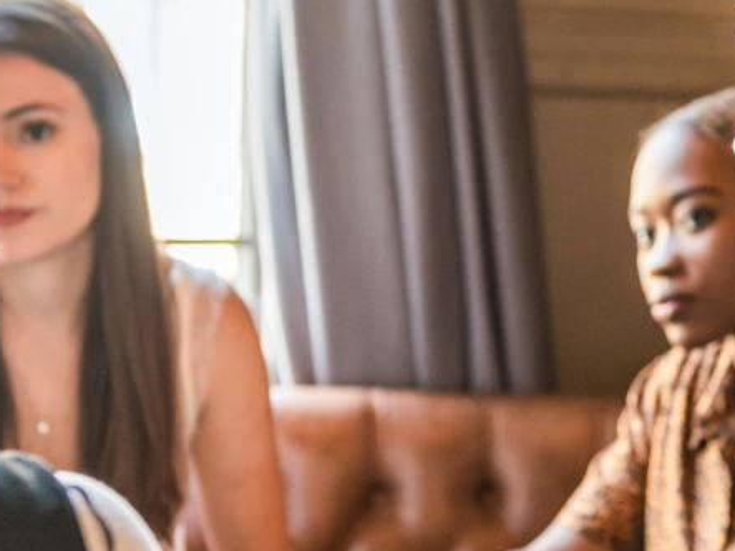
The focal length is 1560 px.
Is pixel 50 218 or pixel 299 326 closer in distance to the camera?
pixel 50 218

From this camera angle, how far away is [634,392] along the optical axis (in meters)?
2.14

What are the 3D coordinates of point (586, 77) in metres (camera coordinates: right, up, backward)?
(0.41, 0.37, -2.95)

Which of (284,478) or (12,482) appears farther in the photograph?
(284,478)

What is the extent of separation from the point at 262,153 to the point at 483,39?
43 centimetres

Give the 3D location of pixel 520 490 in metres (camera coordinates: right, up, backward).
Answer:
(0.24, -0.33, -2.40)

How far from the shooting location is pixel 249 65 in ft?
9.00

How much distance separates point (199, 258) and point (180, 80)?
1.05 ft

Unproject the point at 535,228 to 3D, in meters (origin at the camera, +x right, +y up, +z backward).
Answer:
(0.30, 0.08, -2.75)

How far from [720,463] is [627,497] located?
178mm

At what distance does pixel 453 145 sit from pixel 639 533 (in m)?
0.88

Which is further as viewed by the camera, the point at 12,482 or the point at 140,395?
the point at 140,395

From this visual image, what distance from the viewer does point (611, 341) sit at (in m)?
3.00

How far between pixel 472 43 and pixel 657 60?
0.49m

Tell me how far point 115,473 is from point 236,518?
7.2 inches

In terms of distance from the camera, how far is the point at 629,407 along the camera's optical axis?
2128 millimetres

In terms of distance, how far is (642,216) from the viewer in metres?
2.00

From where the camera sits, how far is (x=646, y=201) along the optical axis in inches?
78.4

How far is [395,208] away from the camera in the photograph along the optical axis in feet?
8.75

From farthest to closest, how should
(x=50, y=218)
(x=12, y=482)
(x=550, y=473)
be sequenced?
(x=550, y=473) → (x=50, y=218) → (x=12, y=482)

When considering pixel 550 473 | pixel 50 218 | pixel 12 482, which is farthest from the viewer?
pixel 550 473

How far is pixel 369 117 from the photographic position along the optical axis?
2.64m

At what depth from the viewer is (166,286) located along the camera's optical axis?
6.77ft
